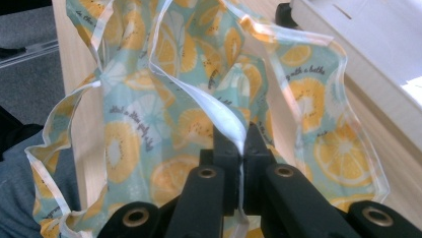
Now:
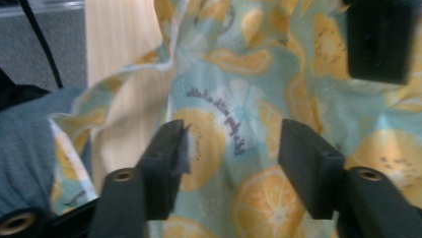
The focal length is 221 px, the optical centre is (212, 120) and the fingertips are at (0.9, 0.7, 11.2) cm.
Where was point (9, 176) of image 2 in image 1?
[17, 201]
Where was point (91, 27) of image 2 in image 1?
[65, 65]
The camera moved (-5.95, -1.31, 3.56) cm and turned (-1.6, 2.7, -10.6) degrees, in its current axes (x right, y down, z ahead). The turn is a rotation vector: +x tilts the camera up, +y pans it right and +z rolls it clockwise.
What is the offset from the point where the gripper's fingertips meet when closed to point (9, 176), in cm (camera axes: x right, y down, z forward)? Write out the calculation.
In image 1: (17, 201)
Lens distortion: small
Without the rotation = (17, 201) rotated by (1.6, -2.7, 10.6) degrees = (-12, 158)
Parallax in x = -12 − 9 = -21 px
Pixels from centre = -12 − 212 = -224 px
Depth = (focal length × move right − pixels from centre × move ahead) / parallax = (221 × (-5.95) − (-224) × 3.56) / (-21) = (-1314.95 − (-797.44)) / (-21) = -517.51 / (-21) = 24.6 cm
Right of the camera ≈ -22.8 cm
Down from the camera ≈ 6.3 cm
From the fingertips = (right, down, depth) − fingertips = (-22.8, 6.3, 24.6) − (0.9, 0.7, 11.2) = (-23.7, 5.6, 13.4) cm
Would the fingertips close on that exact spot? no
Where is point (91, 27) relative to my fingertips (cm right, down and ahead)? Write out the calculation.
In image 1: (65, 65)
Lens distortion: small
Without the rotation = (65, 65) rotated by (1.6, -2.7, 10.6) degrees = (62, 28)
Parallax in x = 62 − 91 = -29 px
Pixels from centre = 62 − 212 = -150 px
Depth = (focal length × move right − pixels from centre × move ahead) / parallax = (221 × (-5.95) − (-150) × 3.56) / (-29) = (-1314.95 − (-534)) / (-29) = -780.95 / (-29) = 26.9 cm
Right of the camera = (x − centre x) × depth / focal length = (91 − 212) × 26.9 / 221 = -14.7 cm
Down from the camera = (y − centre y) × depth / focal length = (27 − 120) × 26.9 / 221 = -11.3 cm
From the fingertips = (right, down, depth) − fingertips = (-14.7, -11.3, 26.9) − (0.9, 0.7, 11.2) = (-15.6, -12.0, 15.7) cm
Would the fingertips close on that exact spot? no
